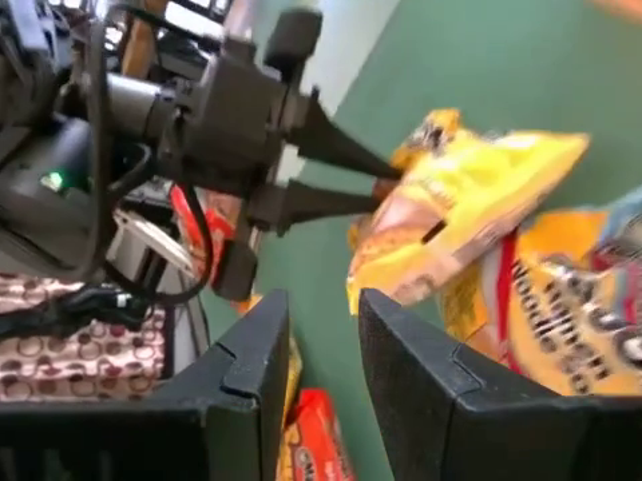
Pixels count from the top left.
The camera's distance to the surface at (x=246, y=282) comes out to twenty-four centimetres.
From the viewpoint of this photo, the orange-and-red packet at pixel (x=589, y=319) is sixteen centimetres away.
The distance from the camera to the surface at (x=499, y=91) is twenty-seven centimetres.
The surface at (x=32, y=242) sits twenty-one centimetres from the camera.
